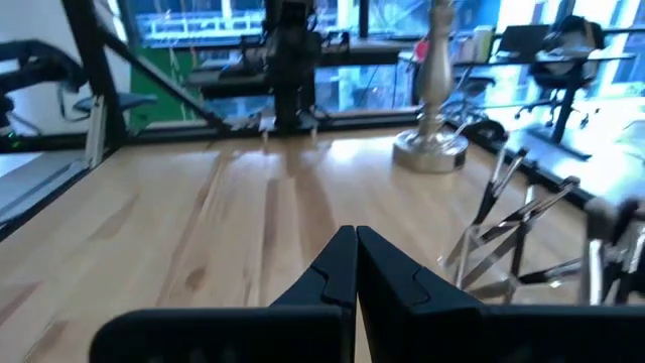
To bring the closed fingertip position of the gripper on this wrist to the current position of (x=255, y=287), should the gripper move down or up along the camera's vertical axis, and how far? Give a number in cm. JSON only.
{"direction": "down", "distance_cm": 8.3}

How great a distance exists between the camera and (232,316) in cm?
3.5

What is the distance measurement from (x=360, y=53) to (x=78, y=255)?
0.97 m

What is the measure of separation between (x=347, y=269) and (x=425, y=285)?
17 millimetres

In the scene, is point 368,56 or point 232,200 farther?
point 368,56

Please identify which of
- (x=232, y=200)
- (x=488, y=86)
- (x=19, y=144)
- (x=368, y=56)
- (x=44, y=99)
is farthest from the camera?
(x=488, y=86)

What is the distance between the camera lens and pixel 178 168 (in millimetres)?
582

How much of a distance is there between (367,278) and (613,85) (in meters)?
4.38

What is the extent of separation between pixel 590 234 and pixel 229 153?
0.58m

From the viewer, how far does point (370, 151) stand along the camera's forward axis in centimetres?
63.3

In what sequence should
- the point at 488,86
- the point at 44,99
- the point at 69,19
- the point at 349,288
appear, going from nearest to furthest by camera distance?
the point at 349,288
the point at 69,19
the point at 44,99
the point at 488,86

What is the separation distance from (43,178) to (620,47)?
4422 mm

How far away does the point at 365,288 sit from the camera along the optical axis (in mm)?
87

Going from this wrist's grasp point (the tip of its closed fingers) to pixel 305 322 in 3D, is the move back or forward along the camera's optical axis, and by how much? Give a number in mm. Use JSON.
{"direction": "back", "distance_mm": 75}

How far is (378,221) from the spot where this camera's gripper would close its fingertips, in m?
0.31

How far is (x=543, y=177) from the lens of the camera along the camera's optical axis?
48.1 centimetres

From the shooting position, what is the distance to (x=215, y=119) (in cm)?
70.1

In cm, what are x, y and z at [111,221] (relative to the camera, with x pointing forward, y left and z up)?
(42.6, 28.7, -5.2)

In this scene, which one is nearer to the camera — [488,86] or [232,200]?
[232,200]

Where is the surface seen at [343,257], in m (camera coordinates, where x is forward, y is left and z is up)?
(0.080, -0.003, -0.018)

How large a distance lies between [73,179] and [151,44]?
126.54 inches

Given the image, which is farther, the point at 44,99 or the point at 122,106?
the point at 44,99

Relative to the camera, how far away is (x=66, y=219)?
433mm

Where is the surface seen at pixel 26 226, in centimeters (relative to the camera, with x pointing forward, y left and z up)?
(41.9, 39.2, -5.7)

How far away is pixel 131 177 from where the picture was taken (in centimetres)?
55.1

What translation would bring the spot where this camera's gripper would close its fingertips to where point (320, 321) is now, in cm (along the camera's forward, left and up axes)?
(-7.5, 1.1, 0.4)

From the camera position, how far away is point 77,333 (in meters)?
0.27
